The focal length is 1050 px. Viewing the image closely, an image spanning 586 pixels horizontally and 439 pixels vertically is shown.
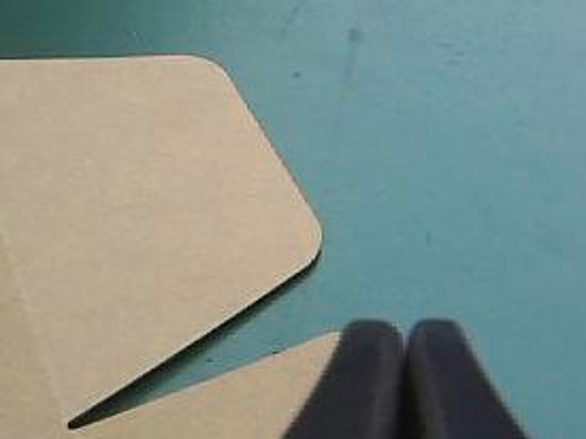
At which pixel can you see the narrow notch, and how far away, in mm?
[139, 393], 324 mm

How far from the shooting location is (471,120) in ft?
1.348

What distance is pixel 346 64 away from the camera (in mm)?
436

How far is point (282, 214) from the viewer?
0.373 metres

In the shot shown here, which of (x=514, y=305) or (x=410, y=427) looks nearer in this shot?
(x=410, y=427)

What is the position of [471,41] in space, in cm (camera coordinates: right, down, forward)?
(7.8, -7.7, 44.8)

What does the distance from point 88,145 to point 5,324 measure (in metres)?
0.084

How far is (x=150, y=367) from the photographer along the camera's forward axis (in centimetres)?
32.7

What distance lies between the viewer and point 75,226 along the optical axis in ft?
1.209

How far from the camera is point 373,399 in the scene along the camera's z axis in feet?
0.326

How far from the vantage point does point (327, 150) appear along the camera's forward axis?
39.7 cm

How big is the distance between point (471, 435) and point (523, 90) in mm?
348

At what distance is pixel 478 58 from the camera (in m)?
0.440

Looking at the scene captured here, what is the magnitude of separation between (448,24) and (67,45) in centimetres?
16.3

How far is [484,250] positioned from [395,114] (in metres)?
0.078

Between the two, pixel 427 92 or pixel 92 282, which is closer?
pixel 92 282

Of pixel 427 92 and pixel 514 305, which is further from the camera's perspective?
pixel 427 92

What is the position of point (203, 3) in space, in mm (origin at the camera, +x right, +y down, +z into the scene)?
(-40, -96, 466)
